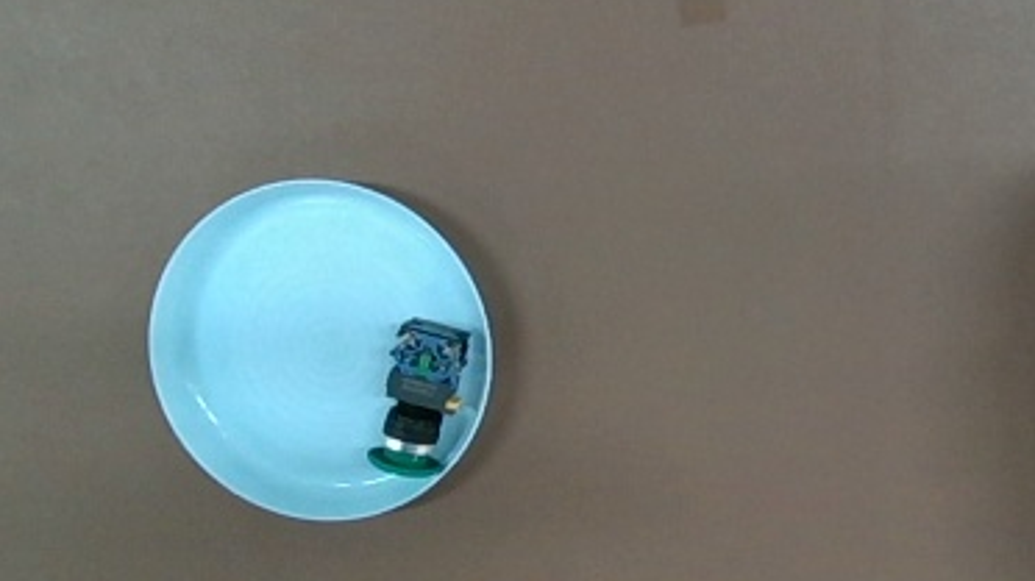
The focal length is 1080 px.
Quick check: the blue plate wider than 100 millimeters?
Yes.
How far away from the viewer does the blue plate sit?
580 millimeters.
